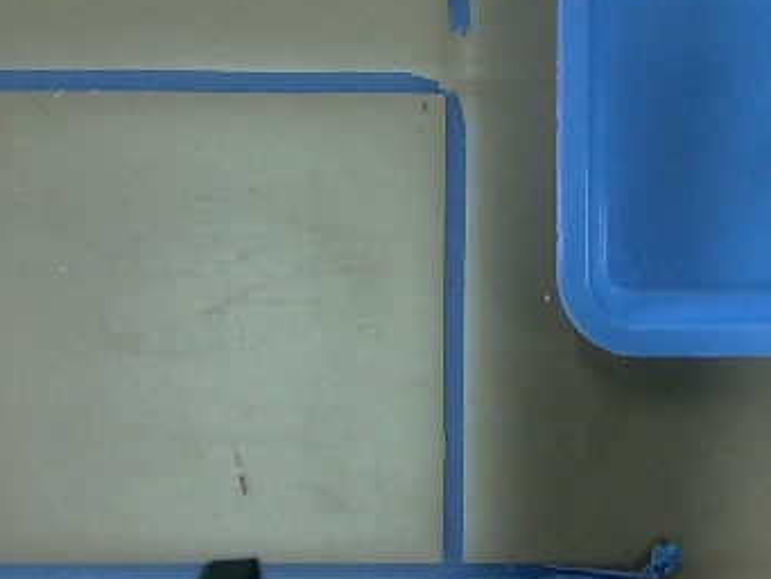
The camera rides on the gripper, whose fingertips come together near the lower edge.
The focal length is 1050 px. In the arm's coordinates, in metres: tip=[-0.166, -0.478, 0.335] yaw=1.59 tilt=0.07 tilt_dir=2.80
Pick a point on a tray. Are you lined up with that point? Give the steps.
Tray: at (577, 96)
Spot straight below the gripper: (521, 281)
Offset right in the picture ≈ 0.026 m
Offset up in the picture ≈ 0.087 m
Picture right, in the arm's axes = (cos(yaw), sin(yaw)) = (cos(1.59), sin(1.59)) = (-0.019, 1.000)
Picture up, in the arm's axes = (-sin(yaw), cos(yaw)) = (-1.000, -0.019)
Move = offset right × picture right + offset up × picture up = 0.026 × (-0.019, 1.000) + 0.087 × (-1.000, -0.019) = (-0.087, 0.024) m
Goal = tip + move = (-0.166, -0.478) + (-0.087, 0.024) = (-0.253, -0.454) m
Length of the move = √((-0.087)² + 0.024²) = 0.090 m
Lined up (within 0.02 m)? 0.090 ≥ 0.02, so no
